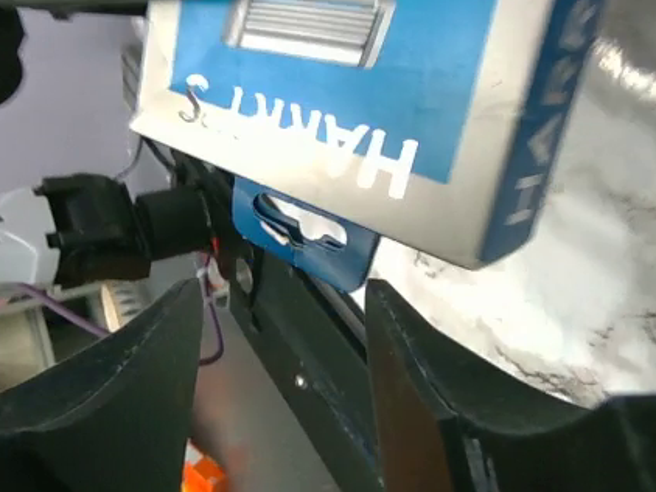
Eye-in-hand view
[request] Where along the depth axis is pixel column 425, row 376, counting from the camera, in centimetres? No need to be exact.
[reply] It's roughly 9 centimetres from the lens.
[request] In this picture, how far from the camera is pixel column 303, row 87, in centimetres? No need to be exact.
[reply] 14 centimetres, roughly.
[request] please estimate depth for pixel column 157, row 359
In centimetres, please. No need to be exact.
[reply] 10 centimetres.
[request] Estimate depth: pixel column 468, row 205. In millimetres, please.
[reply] It's roughly 120 millimetres from the lens.
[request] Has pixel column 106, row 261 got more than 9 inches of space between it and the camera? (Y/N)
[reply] Y
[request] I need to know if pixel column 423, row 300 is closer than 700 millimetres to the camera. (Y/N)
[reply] Y
